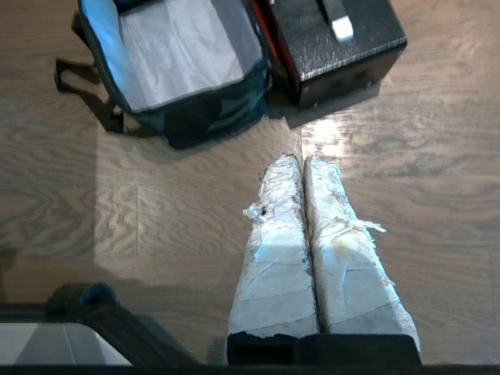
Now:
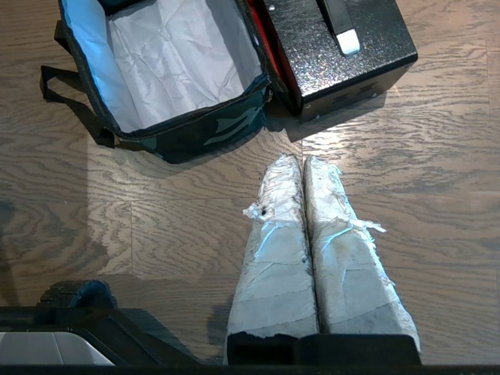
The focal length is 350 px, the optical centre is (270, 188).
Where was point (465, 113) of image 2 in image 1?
[455, 101]
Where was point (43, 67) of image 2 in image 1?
[57, 60]
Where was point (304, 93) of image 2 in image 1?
[302, 75]
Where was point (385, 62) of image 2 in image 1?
[378, 46]
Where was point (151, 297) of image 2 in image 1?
[155, 278]
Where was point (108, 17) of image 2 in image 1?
[119, 14]
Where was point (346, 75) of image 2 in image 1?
[341, 58]
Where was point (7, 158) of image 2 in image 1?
[20, 145]
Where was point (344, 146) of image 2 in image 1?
[341, 132]
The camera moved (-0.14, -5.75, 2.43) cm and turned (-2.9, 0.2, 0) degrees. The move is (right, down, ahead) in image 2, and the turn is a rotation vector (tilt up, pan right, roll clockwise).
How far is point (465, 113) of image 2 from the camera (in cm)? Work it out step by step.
Same point in image 1: (455, 101)
Lens distortion: small
With the camera's turn undone = (455, 101) rotated by (2.9, -0.2, 0) degrees = (456, 82)
Disparity in y = 82 − 113 = -31 px
Pixels from centre = 82 − 188 = -106 px
Depth = (focal length × move down − pixels from centre × move ahead) ÷ disparity = (350 × (-5.75) − (-106) × 2.43) ÷ (-31) = (-2012.5 − (-257.58)) ÷ (-31) = -1754.92 ÷ (-31) = 56.6 cm
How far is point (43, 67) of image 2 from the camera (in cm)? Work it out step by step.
Same point in image 1: (57, 60)
Lens distortion: small
With the camera's turn undone = (57, 60) rotated by (2.9, -0.2, 0) degrees = (51, 39)
Disparity in y = 39 − 67 = -28 px
Pixels from centre = 39 − 188 = -149 px
Depth = (focal length × move down − pixels from centre × move ahead) ÷ disparity = (350 × (-5.75) − (-149) × 2.43) ÷ (-28) = (-2012.5 − (-362.07)) ÷ (-28) = -1650.43 ÷ (-28) = 58.9 cm
